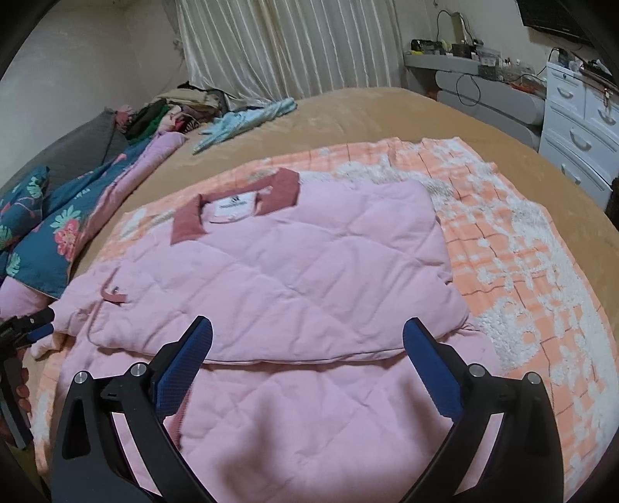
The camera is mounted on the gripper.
Need the closer of the point at (504, 262) and the point at (272, 409) to the camera.
the point at (272, 409)
Need the closer of the point at (216, 357) and the point at (216, 65) to the camera.
the point at (216, 357)
Need the closer of the point at (124, 185) and the point at (419, 269) to the camera.
the point at (419, 269)
